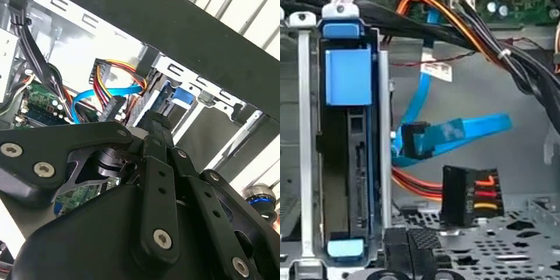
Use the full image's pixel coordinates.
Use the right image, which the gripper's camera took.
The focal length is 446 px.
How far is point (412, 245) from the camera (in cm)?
15.1
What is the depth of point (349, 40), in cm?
21.2
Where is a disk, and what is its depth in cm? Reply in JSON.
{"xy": [347, 151], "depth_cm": 21.3}
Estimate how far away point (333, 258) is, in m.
0.20
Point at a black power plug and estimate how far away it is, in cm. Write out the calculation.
Location: (469, 196)
Edges: (472, 168), (472, 226)
Size in the image = 226 − 168 = 58 px
Physical size ≈ 2.4 cm
Distance = focal length × physical size / size in the image = 446 × 2.4 / 58 = 18.5 cm
